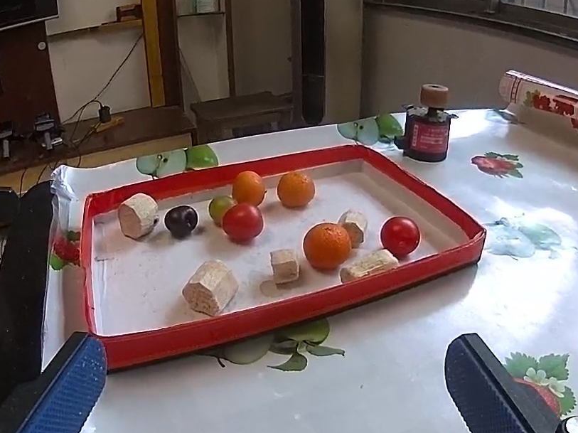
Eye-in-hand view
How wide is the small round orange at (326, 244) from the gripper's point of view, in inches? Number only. 1.4
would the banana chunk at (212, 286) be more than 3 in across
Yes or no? No.
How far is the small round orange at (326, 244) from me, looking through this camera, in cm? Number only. 31.9
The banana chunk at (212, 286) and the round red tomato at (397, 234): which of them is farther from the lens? round red tomato
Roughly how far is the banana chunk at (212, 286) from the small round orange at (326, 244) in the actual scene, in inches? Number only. 3.6
